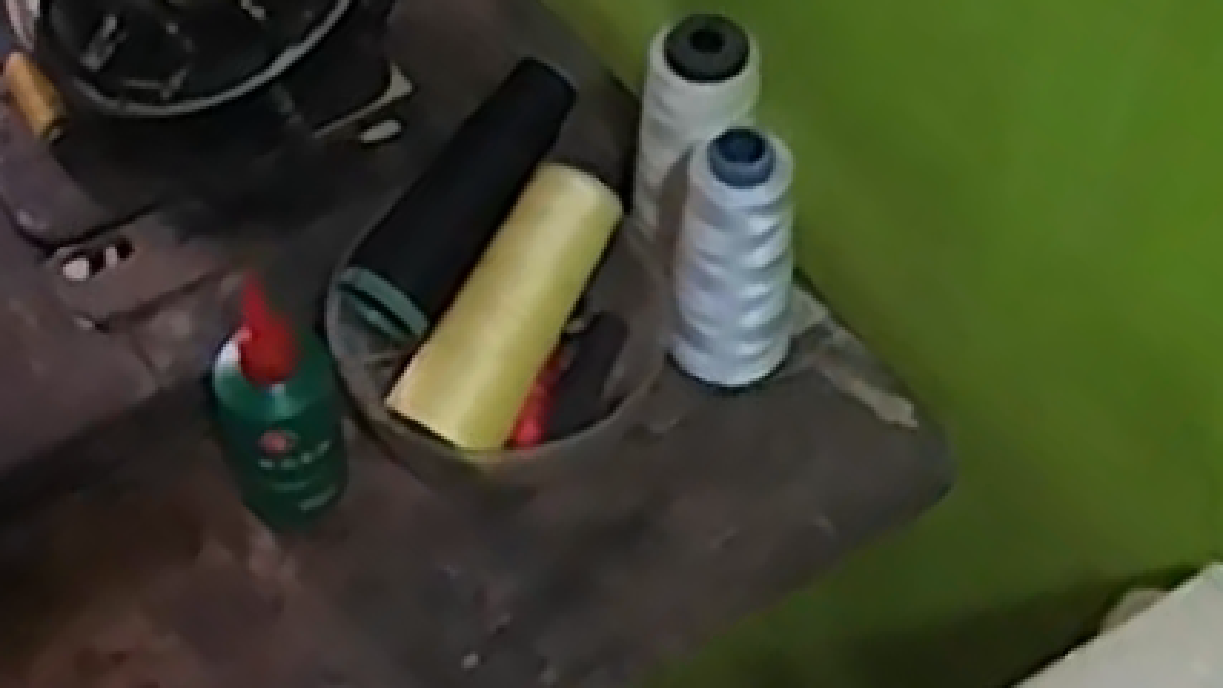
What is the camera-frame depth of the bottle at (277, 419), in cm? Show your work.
Opposite edges: (247, 280), (305, 527)
Real size across the line of sight ~ 9.1 cm
Apparent size = sqrt((305 - 247)**2 + (527 - 280)**2) = 254 px
Focal length ~ 1810 px
Depth = focal length * real size / apparent size = 1810 * 9.1 / 254 = 64.8 cm
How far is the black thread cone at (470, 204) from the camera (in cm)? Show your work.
Opposite edges: (561, 70), (360, 328)
Real size across the line of sight ~ 12.1 cm
Apparent size = sqrt((561 - 360)**2 + (328 - 70)**2) = 327 px
Depth = focal length * real size / apparent size = 1810 * 12.1 / 327 = 67.0 cm
